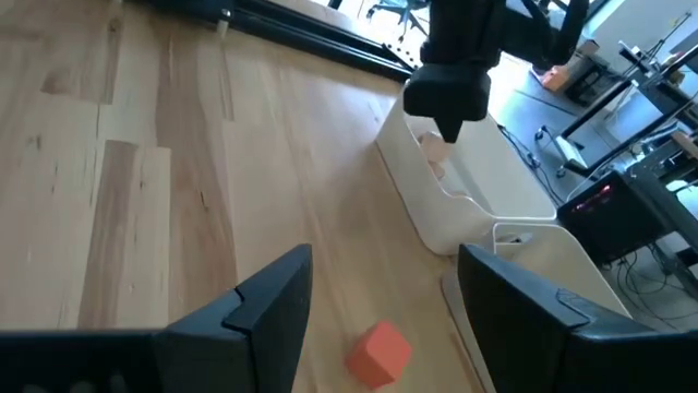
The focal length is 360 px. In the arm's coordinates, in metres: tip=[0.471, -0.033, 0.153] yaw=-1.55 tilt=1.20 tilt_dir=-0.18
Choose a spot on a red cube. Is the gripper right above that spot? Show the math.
Red cube: at (381, 352)
Spot straight below the gripper: below the picture
Gap right in the picture ≈ 0.074 m
Gap up in the picture ≈ 0.031 m
Picture right, in the arm's axes = (cos(yaw), sin(yaw)) = (cos(-1.55), sin(-1.55)) = (0.021, -1.000)
Picture up, in the arm's axes = (-sin(yaw), cos(yaw)) = (1.000, 0.021)
Move = gap right × picture right + gap up × picture up = 0.074 × (0.021, -1.000) + 0.031 × (1.000, 0.021) = (0.033, -0.073) m
Goal = tip + move = (0.471, -0.033) + (0.033, -0.073) = (0.504, -0.106) m
Distance to move = √(0.033² + (-0.073)²) = 0.080 m
Lined up (within 0.02 m)? 0.080 ≥ 0.02, so no
